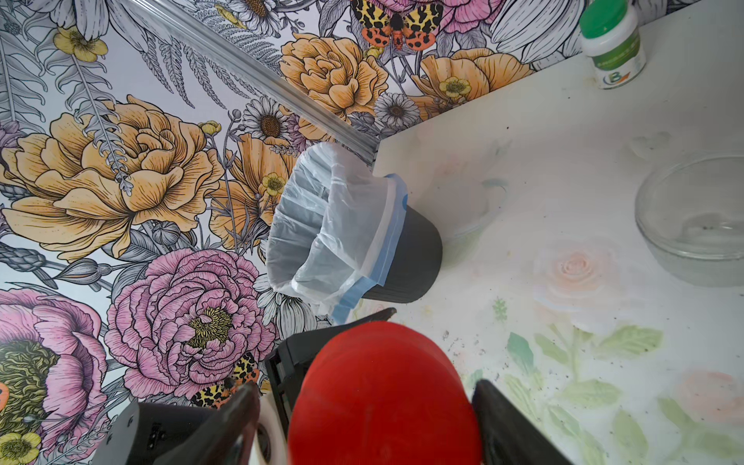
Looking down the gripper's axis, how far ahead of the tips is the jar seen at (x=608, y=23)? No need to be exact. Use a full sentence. The forward distance from the fingertips along the gripper's axis to the jar seen at (x=608, y=23) is 31 centimeters.
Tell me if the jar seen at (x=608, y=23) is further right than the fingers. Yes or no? Yes.
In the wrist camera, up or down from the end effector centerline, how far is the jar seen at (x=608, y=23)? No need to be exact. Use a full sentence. In the wrist camera image, the vertical offset of the jar seen at (x=608, y=23) from the gripper's pointing line is 16 centimeters up.
